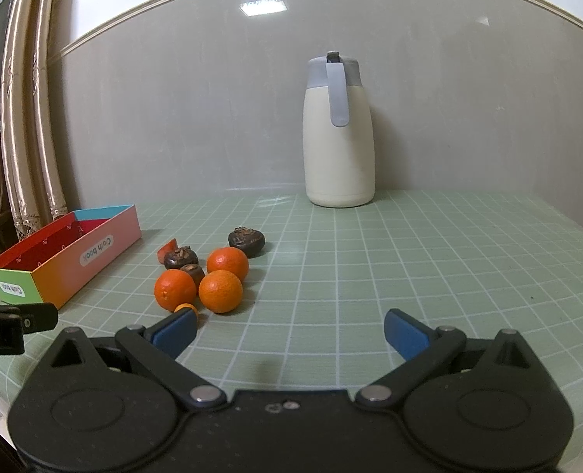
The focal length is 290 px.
Pixel 212,363 has a depth from the camera of 19.2 centimetres.
The depth of the grey handle @ 338,99 is 39.2 centimetres.
Pixel 294,83 lies at roughly 55.4 centimetres from the camera.
